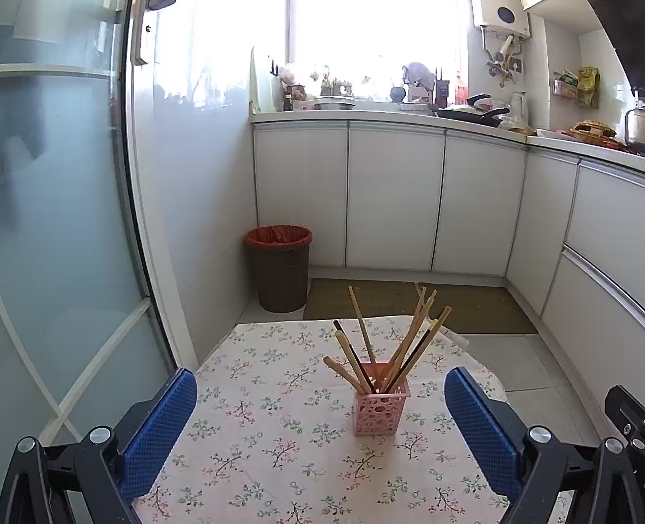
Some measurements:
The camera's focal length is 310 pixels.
**Question:** How far is the pink perforated holder at pixel (381, 410) from me, looking through this camera?
**Answer:** Maybe 15.7 inches.

**Question:** From where this photo was taken, how far away is the floral tablecloth at pixel (273, 484)?
**Answer:** Its depth is about 13.4 inches.

**Question:** Which of the point at (314, 317) and the point at (242, 384) is at the greater distance from the camera?
**Answer:** That's the point at (314, 317).

**Question:** how far away is the point at (502, 214) from the camera in this shot
**Answer:** Roughly 47.7 inches from the viewpoint.

**Question:** Need to know how much deeper the point at (400, 40) is than the point at (203, 84).
**Answer:** Looks like 28.8 inches.

